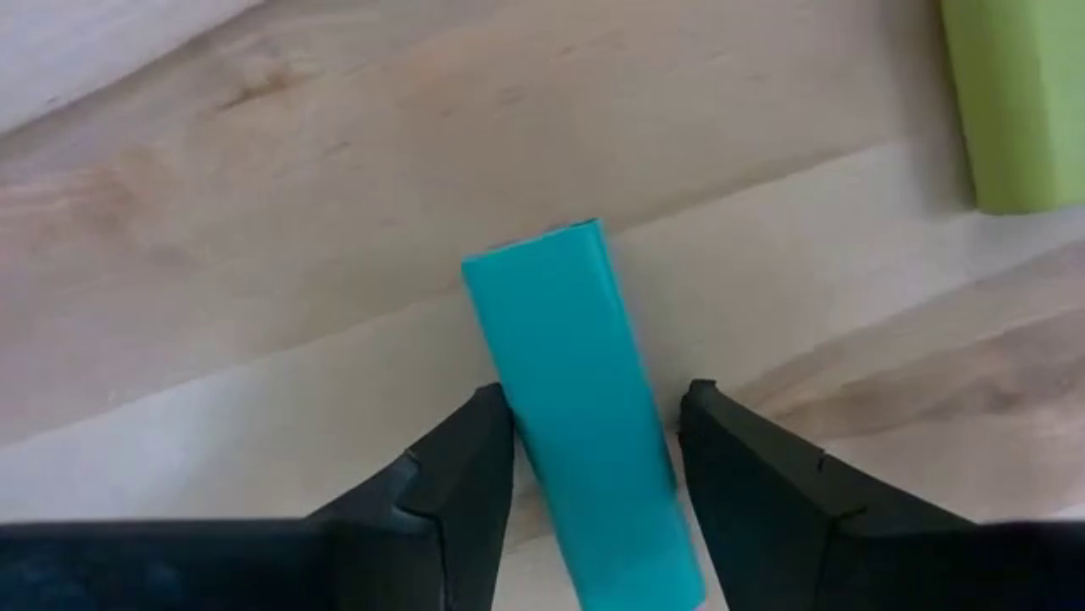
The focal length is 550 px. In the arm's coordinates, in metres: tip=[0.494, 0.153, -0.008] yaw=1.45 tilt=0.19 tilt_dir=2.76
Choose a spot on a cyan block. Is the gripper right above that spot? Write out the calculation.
Cyan block: at (585, 425)
Where the gripper would land: (598, 406)
Error right in the image: about -0.004 m
Error up in the image: about 0.002 m
Image right, in the arm's axes = (cos(yaw), sin(yaw)) = (cos(1.45), sin(1.45)) = (0.121, 0.993)
Image up, in the arm's axes = (-sin(yaw), cos(yaw)) = (-0.993, 0.121)
Move = error right * image right + error up * image up = -0.004 * (0.121, 0.993) + 0.002 * (-0.993, 0.121) = (-0.002, -0.004) m
Target = tip + move = (0.494, 0.153) + (-0.002, -0.004) = (0.492, 0.149) m
Distance to move = sqrt((-0.002)^2 + (-0.004)^2) = 0.004 m
Lined up (within 0.02 m)? 0.004 < 0.02, so yes
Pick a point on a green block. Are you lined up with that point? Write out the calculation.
Green block: at (1018, 94)
Where the gripper would land: (598, 406)
Error right in the image: about 0.064 m
Error up in the image: about 0.056 m
Image right, in the arm's axes = (cos(yaw), sin(yaw)) = (cos(1.45), sin(1.45)) = (0.121, 0.993)
Image up, in the arm's axes = (-sin(yaw), cos(yaw)) = (-0.993, 0.121)
Move = error right * image right + error up * image up = 0.064 * (0.121, 0.993) + 0.056 * (-0.993, 0.121) = (-0.048, 0.070) m
Target = tip + move = (0.494, 0.153) + (-0.048, 0.070) = (0.446, 0.223) m
Distance to move = sqrt((-0.048)^2 + 0.070^2) = 0.085 m
Lined up (within 0.02 m)? 0.085 >= 0.02, so no
